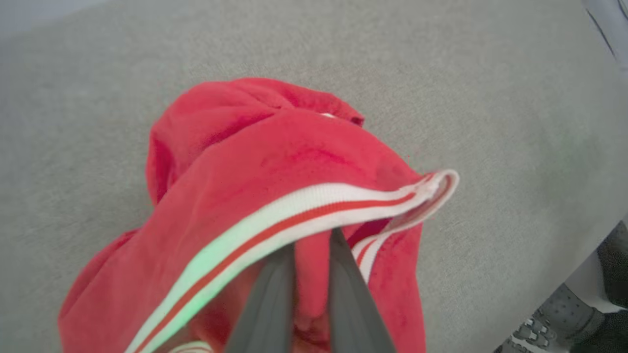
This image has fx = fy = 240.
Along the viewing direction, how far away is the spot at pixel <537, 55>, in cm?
The spot at pixel <537, 55> sits about 27.8 centimetres away.
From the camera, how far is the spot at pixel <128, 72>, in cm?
It's 19.6 centimetres away.
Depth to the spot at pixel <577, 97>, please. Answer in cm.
The depth is 28.2 centimetres.
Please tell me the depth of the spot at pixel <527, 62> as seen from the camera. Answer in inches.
The camera is 10.7 inches from the spot at pixel <527, 62>.
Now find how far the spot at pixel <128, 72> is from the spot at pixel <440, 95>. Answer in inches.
About 11.1 inches apart.
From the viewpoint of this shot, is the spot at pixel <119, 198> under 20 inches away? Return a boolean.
True
